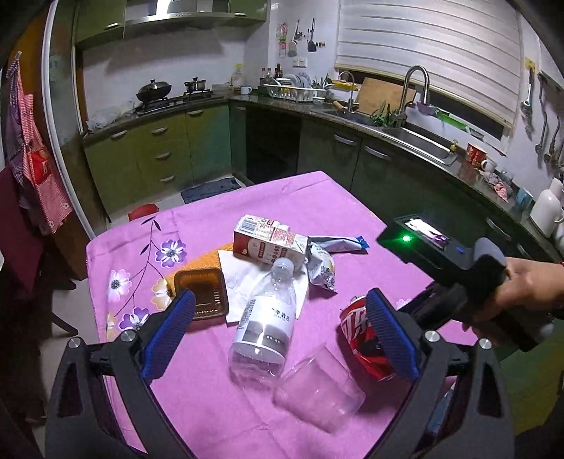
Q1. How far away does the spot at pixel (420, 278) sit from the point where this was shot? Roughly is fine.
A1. around 349 millimeters

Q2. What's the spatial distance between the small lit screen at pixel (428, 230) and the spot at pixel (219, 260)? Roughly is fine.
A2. around 298 millimeters

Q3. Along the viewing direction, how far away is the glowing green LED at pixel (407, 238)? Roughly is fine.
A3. around 158 millimeters

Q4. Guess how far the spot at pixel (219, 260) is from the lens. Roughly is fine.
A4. around 339 millimeters

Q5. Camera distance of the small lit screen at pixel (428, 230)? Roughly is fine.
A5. around 184 millimeters

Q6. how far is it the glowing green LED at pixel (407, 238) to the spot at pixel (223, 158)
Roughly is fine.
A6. around 1997 millimeters

